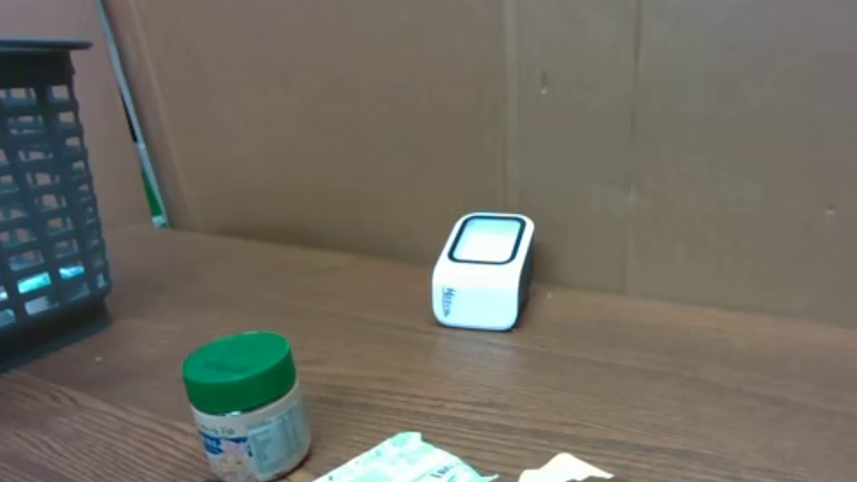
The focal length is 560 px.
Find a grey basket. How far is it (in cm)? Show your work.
Location: (38, 266)
Endpoints: (38, 40), (38, 322)
Size in the image = 322 - 40 = 282 px
Real size: about 26.4 cm
Distance = focal length * real size / size in the image = 560 * 26.4 / 282 = 52.4 cm
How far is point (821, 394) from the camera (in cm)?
46.1
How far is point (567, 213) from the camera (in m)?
0.649
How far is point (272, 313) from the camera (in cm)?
62.7
